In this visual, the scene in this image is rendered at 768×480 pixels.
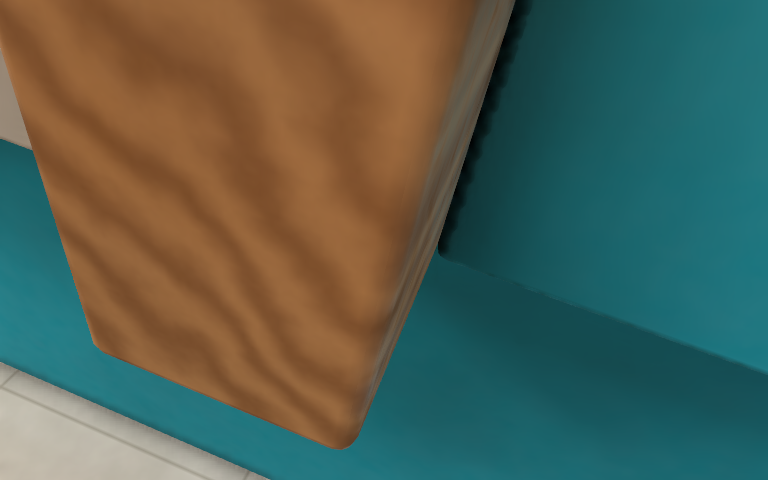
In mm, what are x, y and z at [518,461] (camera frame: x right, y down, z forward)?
(207, 340, 831)

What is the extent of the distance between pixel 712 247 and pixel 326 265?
24.1 cm

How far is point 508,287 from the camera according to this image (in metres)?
0.627

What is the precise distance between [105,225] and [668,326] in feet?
1.089

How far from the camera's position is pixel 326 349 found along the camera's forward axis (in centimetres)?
21.5

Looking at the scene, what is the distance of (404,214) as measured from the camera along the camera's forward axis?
0.165 m

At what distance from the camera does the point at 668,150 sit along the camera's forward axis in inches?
11.18

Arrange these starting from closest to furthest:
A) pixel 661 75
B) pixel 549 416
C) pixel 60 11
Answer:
1. pixel 60 11
2. pixel 661 75
3. pixel 549 416

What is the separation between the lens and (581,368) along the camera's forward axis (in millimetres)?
668

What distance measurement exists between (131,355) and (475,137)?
0.728ft

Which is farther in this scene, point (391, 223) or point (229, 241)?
point (229, 241)

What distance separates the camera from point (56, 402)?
1.221m

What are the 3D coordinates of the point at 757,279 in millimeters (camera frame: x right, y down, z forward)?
(215, 23, 312)

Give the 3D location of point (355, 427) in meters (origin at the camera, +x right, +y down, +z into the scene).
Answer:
(-0.013, 0.088, 0.253)

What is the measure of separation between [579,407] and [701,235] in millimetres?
469

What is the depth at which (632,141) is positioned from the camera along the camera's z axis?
11.31 inches

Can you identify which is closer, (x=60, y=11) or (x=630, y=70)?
(x=60, y=11)

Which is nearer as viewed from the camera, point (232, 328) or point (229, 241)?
point (229, 241)

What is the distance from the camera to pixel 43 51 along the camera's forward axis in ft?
0.553

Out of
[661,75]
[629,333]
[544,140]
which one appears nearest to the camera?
[661,75]

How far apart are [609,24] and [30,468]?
4.344 feet

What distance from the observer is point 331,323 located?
204 millimetres

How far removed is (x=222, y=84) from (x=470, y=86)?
8.6cm
